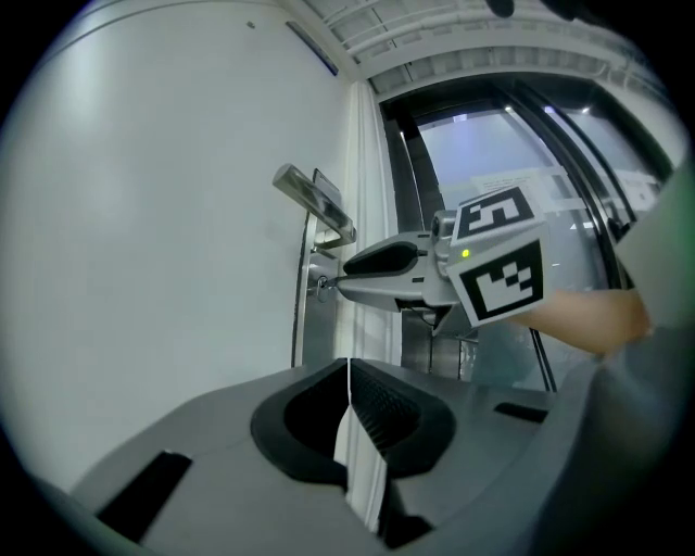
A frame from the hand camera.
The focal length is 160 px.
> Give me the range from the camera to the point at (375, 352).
27.5 cm.
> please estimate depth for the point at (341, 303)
25.4 cm.
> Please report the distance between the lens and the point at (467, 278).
8.6 cm.
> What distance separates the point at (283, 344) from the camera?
17.4 cm.
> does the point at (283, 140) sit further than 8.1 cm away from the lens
Yep.
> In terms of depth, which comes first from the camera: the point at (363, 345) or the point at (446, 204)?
The point at (363, 345).
